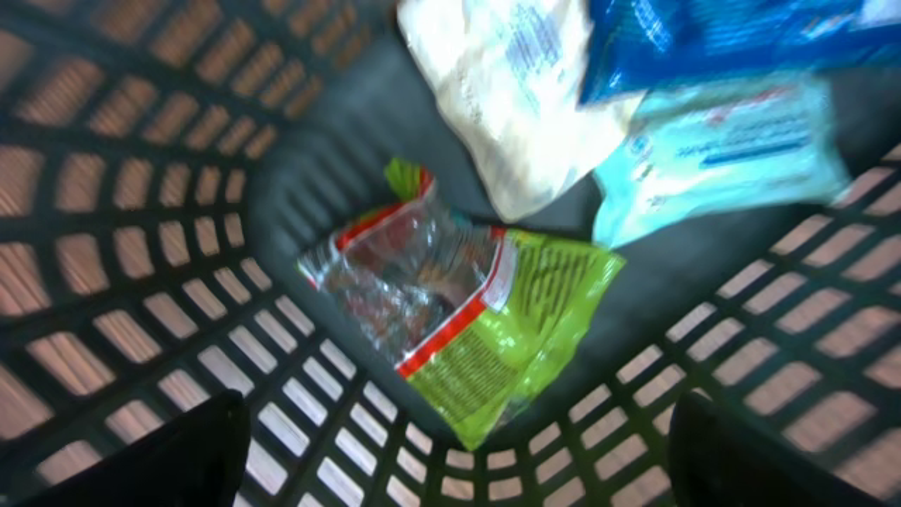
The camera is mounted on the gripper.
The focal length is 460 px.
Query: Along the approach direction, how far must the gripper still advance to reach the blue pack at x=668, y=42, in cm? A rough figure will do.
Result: ~14 cm
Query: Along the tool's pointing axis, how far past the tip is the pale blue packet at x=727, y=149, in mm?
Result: ~158 mm
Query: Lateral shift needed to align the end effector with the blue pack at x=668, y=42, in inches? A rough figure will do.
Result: 4 in to the right
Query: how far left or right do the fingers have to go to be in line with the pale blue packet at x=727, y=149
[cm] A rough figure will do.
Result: 14 cm to the right
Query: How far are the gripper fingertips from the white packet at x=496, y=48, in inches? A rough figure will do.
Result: ~7 in
